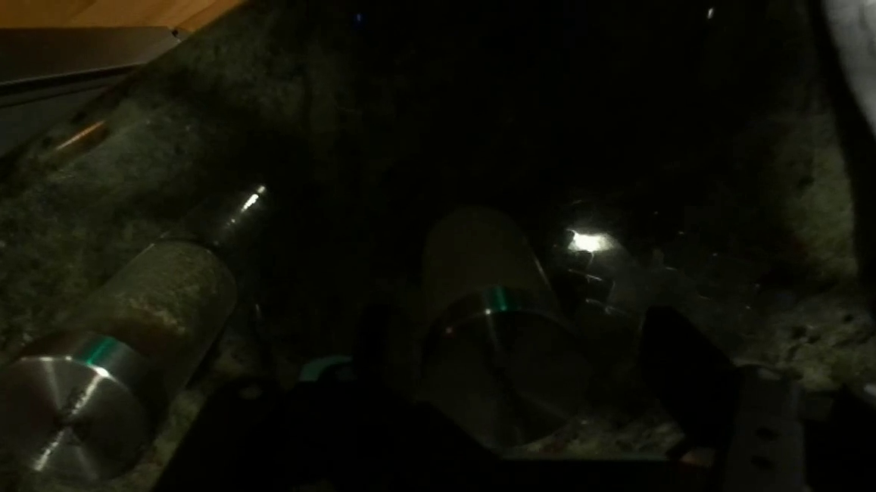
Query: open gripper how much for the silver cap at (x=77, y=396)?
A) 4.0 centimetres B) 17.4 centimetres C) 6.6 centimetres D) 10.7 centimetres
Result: A)
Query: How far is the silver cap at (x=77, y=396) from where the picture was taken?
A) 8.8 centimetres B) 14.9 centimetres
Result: B)
